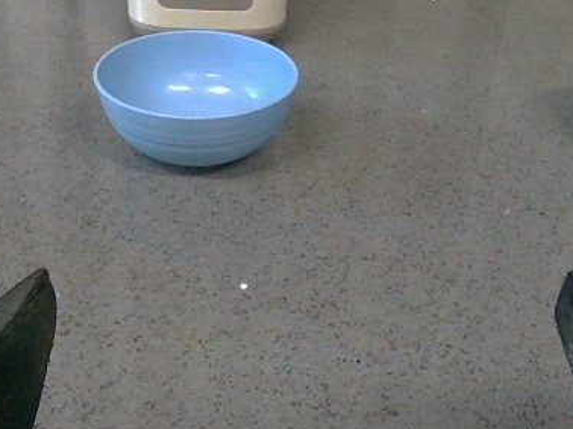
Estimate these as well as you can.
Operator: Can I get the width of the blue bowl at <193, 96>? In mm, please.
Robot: 121mm, roughly.
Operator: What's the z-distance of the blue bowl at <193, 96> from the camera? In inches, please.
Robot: 18.7in, roughly.
